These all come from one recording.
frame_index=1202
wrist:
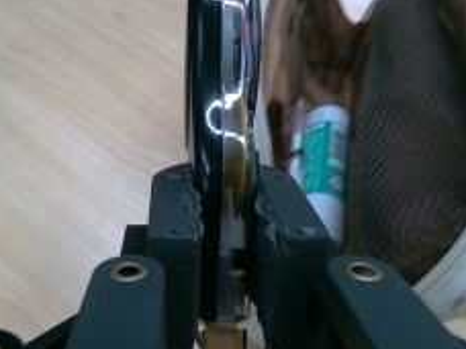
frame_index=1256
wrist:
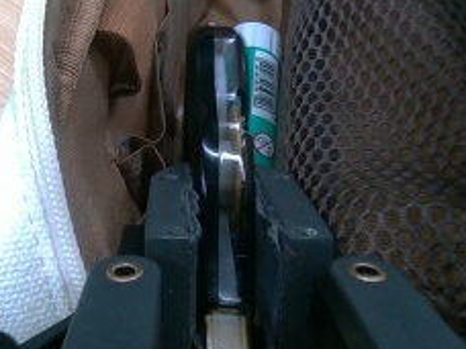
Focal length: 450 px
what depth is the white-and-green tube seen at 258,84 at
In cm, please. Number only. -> 16.8
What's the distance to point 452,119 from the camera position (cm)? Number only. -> 9.7
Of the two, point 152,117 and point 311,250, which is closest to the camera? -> point 311,250
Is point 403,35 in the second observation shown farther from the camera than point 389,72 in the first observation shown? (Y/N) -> N
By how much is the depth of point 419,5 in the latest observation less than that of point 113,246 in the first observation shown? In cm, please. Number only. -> 12.1
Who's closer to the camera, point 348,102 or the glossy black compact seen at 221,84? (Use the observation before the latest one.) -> glossy black compact seen at 221,84
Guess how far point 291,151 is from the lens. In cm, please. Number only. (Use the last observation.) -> 11.7
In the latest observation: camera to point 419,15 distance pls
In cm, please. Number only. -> 11.3
